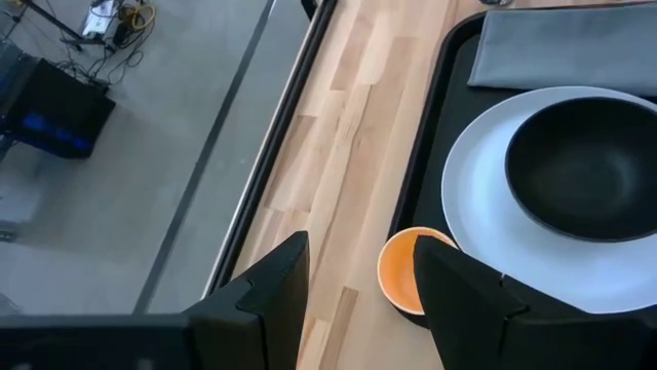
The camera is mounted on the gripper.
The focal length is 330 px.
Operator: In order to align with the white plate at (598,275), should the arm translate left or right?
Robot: Right
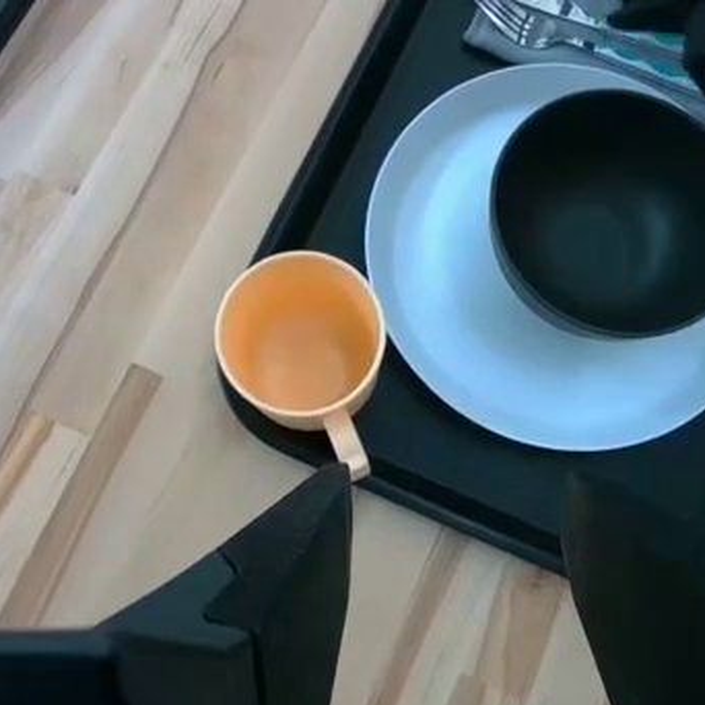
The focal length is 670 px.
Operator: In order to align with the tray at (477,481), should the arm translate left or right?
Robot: Right
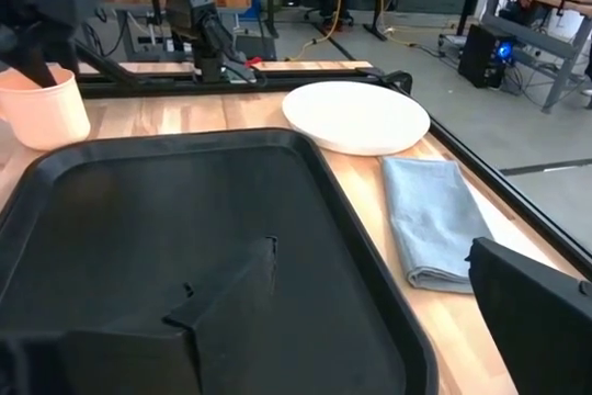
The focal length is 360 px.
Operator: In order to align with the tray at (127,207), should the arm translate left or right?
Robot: Left
